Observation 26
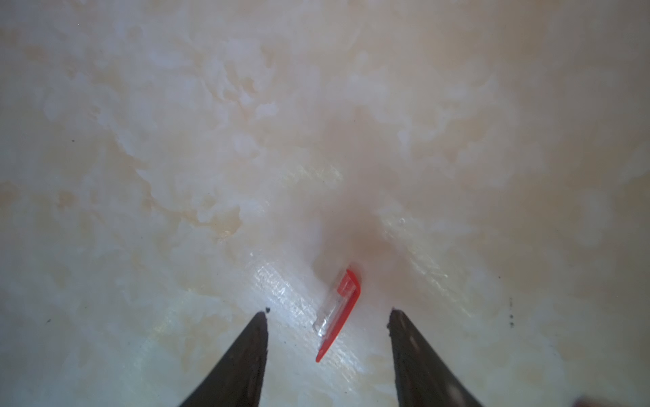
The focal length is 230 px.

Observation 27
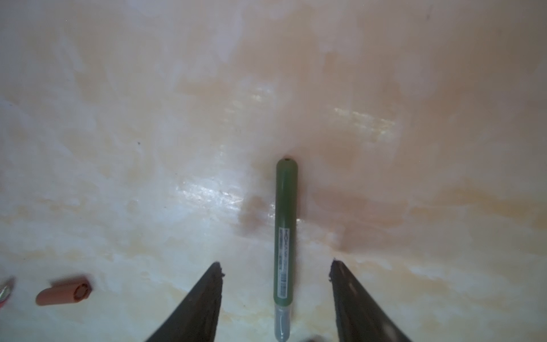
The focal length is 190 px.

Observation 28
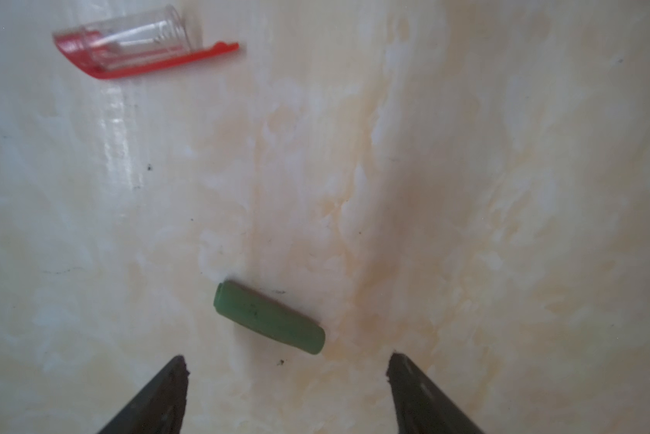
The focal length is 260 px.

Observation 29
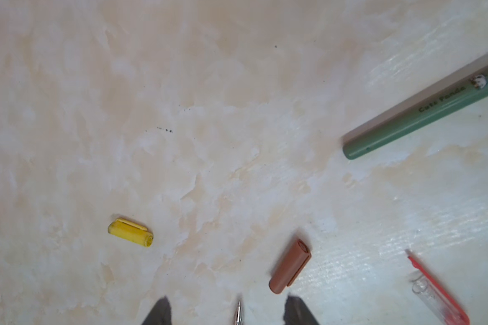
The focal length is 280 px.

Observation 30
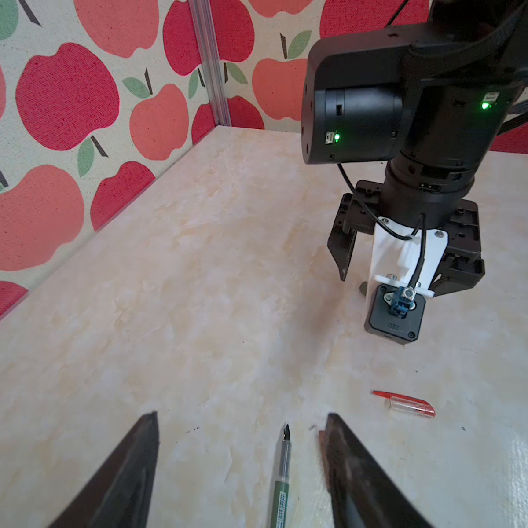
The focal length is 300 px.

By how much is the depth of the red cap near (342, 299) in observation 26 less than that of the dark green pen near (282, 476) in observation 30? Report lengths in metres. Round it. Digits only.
0.14
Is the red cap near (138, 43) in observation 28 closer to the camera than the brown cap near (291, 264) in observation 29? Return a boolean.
true
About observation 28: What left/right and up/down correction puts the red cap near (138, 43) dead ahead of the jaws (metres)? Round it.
0.05 left, then 0.10 up
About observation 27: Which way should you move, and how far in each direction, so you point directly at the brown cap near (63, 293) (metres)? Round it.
0.15 left, then 0.06 down
